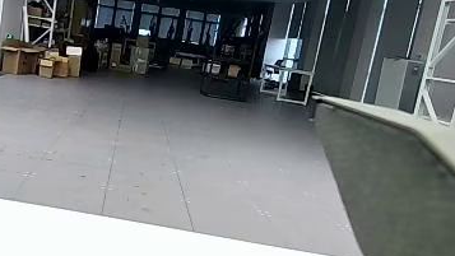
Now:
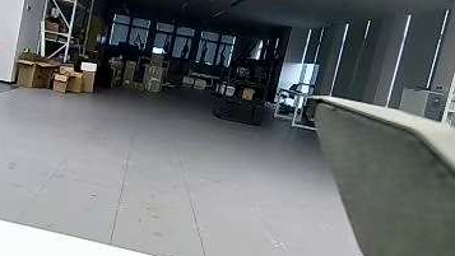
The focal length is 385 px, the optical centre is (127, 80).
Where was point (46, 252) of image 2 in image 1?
[20, 220]
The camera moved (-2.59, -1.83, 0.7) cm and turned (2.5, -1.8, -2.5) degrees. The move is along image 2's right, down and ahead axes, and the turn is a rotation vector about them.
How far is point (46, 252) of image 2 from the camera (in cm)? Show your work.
Same point in image 1: (20, 220)
Lens distortion: small
With the camera's turn undone = (20, 220) rotated by (-2.5, 1.8, 2.5) degrees = (25, 233)
Shift in x = 25 - 46 = -21 px
Pixels from centre = 25 - 127 = -102 px
Depth = (focal length · move right - pixels from centre · move ahead) / shift = (385 · (-2.59) - (-102) · 0.7) / (-21) = (-997.15 - (-71.4)) / (-21) = -925.75 / (-21) = 44.1 cm
